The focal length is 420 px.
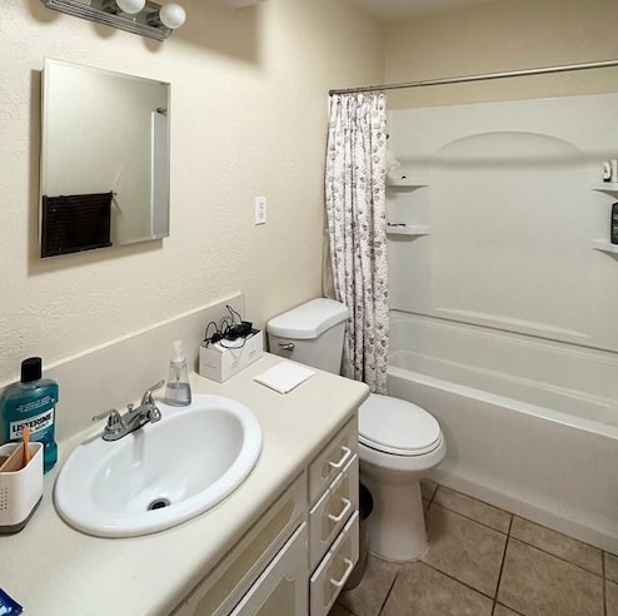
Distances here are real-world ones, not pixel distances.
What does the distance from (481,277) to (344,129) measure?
127 centimetres

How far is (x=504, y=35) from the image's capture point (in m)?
2.26

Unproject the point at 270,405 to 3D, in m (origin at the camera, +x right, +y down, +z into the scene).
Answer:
(-0.12, 0.29, 1.26)

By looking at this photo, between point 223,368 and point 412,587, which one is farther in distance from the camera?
point 412,587

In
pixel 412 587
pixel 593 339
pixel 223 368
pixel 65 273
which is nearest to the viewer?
pixel 65 273

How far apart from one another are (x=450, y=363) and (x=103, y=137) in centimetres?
236

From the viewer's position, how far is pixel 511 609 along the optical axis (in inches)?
62.4

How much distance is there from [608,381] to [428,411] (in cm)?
101

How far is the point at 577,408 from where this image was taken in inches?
92.8

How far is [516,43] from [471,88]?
0.96 feet

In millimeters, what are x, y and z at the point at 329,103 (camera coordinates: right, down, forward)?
(100, -1022, 2036)

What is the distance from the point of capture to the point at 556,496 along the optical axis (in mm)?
1914

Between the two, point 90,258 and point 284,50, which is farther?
point 284,50

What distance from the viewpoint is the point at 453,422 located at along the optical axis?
2071 mm

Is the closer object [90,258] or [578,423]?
[90,258]

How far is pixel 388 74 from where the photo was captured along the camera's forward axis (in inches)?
103

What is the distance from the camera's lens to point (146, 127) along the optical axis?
3.87ft

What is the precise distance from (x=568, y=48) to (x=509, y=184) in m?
0.71

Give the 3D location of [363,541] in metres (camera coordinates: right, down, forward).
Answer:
(0.22, 0.98, 1.83)

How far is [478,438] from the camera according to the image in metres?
2.03

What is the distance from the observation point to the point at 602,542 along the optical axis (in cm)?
184

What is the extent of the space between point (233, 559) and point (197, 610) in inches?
4.1

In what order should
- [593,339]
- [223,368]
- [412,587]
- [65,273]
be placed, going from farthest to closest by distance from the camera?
[593,339], [412,587], [223,368], [65,273]
